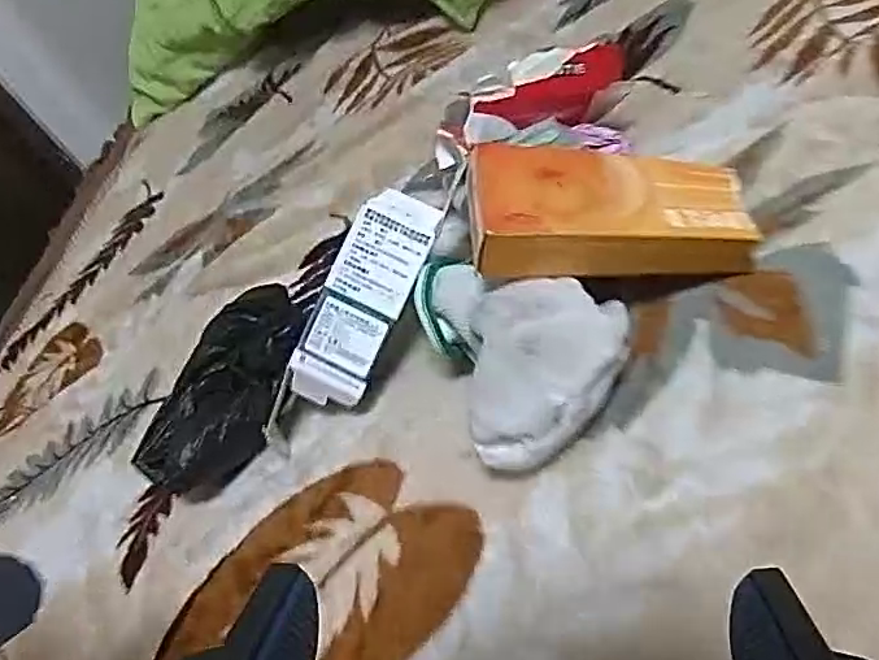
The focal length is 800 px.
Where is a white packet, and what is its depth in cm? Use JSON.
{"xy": [369, 290], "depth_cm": 32.1}
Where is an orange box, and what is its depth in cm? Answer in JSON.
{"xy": [616, 218], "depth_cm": 26.4}
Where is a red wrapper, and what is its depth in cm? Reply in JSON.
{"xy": [564, 82], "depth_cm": 33.7}
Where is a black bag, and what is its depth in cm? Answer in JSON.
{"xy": [220, 387], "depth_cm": 34.1}
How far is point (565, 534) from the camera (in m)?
0.253
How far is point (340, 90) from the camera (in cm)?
56.4
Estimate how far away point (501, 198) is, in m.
0.261
